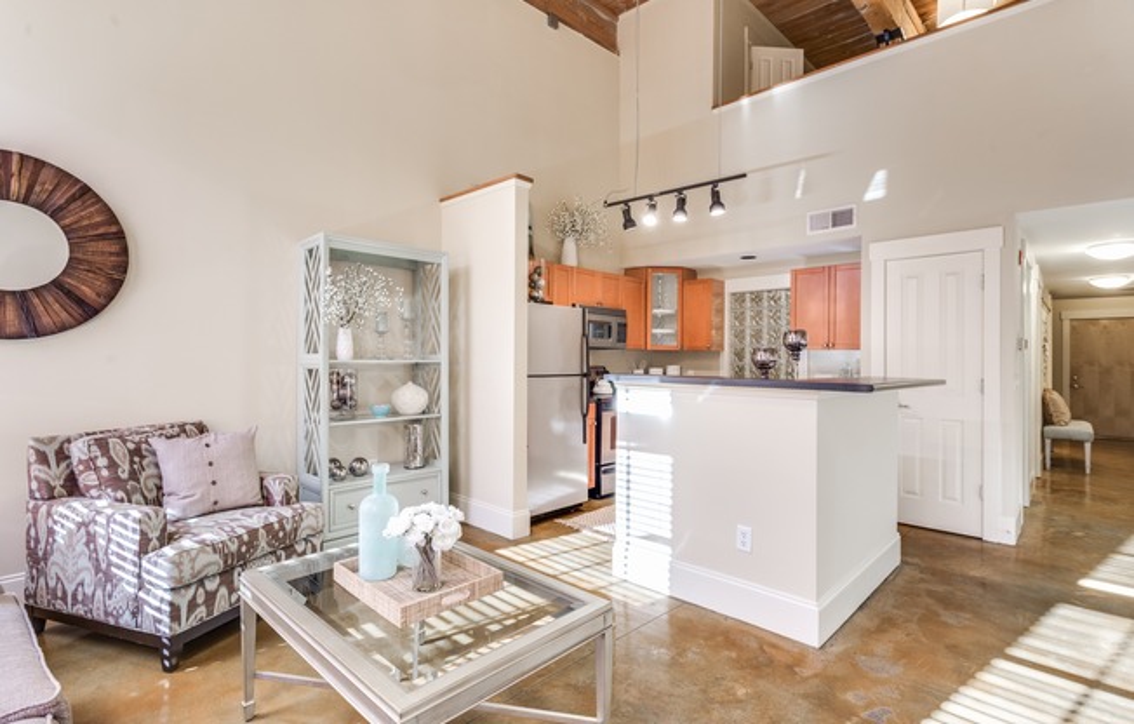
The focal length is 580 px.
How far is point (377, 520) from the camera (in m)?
1.944
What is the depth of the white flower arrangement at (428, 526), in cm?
181.7
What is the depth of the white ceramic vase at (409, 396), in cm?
408.6
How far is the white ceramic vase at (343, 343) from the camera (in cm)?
374.6
